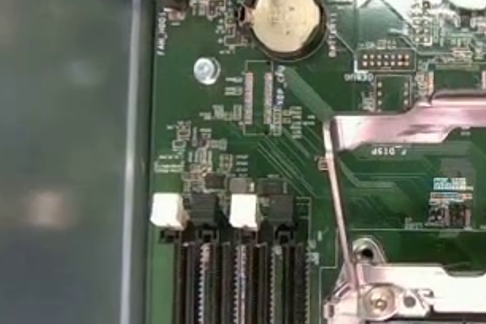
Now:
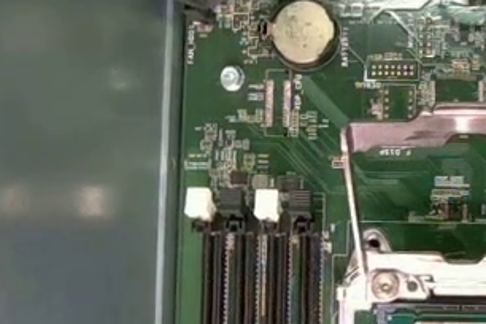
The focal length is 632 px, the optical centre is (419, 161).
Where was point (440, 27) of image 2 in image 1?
[439, 12]
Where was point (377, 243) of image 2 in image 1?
[370, 254]
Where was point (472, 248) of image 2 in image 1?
[477, 259]
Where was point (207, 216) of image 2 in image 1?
[177, 225]
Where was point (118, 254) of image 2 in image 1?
[73, 270]
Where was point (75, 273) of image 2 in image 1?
[16, 294]
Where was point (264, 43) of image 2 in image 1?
[242, 31]
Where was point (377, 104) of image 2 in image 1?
[369, 97]
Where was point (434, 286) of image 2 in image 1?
[434, 302]
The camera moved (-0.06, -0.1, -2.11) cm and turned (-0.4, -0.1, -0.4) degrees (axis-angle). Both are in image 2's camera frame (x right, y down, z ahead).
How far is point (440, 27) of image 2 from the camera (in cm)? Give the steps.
In image 1: (439, 12)
Lens distortion: small
Corrected for the turn = (439, 12) rotated by (0.4, 0.1, 0.4) degrees = (441, 7)
Parallax in y = 7 − 27 = -20 px
Pixels from centre = 7 − 161 = -154 px
Depth = (focal length × move down − pixels from centre × move ahead) / parallax = (632 × (-0.1) − (-154) × (-2.11)) / (-20) = (-63.2 − 324.94) / (-20) = -388.14 / (-20) = 19.4 cm
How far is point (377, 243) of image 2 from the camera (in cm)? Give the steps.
In image 1: (370, 254)
Lens distortion: small
Corrected for the turn = (370, 254) rotated by (0.4, 0.1, 0.4) degrees = (371, 249)
Parallax in x = 371 − 377 = -6 px, too small to triangulate
Estimated depth ≈ 19.9 cm
